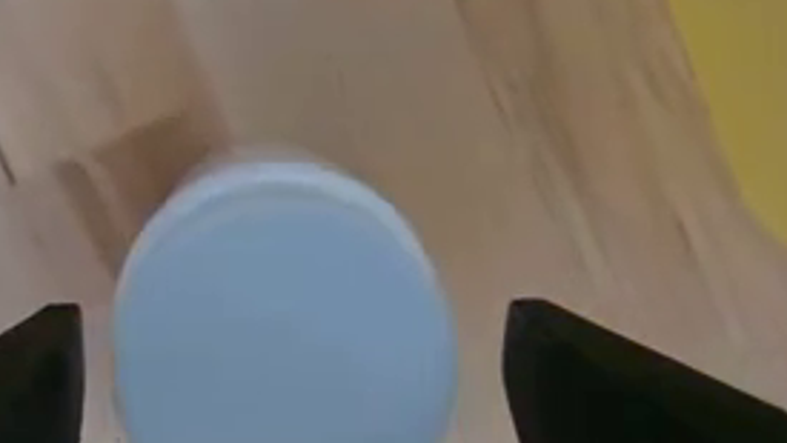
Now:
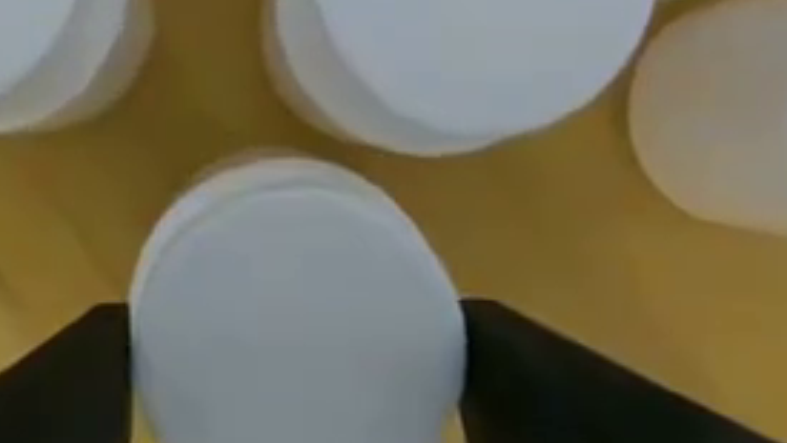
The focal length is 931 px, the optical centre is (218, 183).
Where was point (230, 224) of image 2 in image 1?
moved
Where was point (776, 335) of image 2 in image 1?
out of view
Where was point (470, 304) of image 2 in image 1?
on the gripper
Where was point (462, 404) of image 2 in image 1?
on the gripper
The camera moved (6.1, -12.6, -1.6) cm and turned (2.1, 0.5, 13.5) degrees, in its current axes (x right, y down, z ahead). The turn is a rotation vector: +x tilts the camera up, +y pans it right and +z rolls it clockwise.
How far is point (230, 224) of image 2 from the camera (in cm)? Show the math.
In image 1: it moved, so can't triangulate
Depth: about 9.6 cm
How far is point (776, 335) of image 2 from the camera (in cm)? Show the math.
In image 1: out of view, so can't triangulate
Depth: about 17.0 cm
